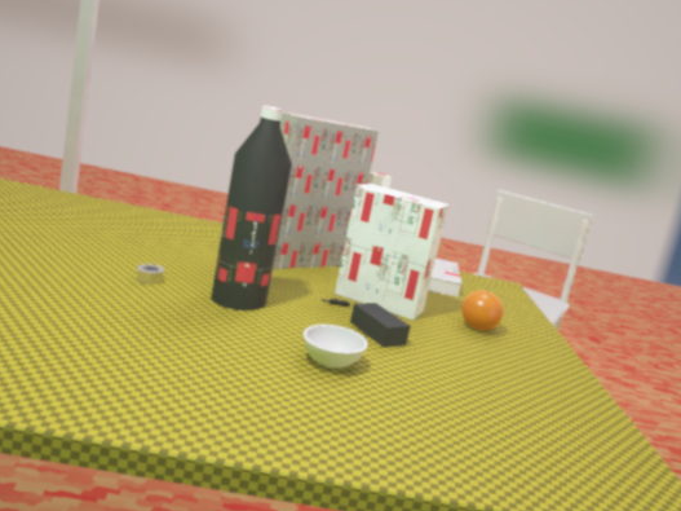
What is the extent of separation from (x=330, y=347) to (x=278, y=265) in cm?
36.1

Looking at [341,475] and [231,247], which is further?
[231,247]

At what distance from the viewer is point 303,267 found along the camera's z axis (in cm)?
120.5

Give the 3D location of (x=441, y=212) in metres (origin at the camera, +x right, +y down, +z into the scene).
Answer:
(0.174, -0.073, 0.999)

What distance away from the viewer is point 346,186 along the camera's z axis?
1.21 meters

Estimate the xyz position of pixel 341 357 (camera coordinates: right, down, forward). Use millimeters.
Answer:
(3, 131, 769)

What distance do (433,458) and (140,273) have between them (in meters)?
0.56

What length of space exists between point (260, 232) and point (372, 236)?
226 mm

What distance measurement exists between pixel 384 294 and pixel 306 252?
224 millimetres

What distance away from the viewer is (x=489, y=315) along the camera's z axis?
39.73 inches

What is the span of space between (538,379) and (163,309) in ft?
1.86

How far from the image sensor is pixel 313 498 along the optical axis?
0.57m

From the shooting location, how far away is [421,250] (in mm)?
1003

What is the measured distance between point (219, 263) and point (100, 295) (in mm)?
171

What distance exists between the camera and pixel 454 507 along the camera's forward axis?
0.57 metres

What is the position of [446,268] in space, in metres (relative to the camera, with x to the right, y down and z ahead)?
(0.239, 0.029, 1.306)

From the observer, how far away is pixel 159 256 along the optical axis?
1102 mm

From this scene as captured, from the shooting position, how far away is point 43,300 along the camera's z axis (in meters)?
0.83

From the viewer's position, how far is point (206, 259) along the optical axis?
1.14 metres
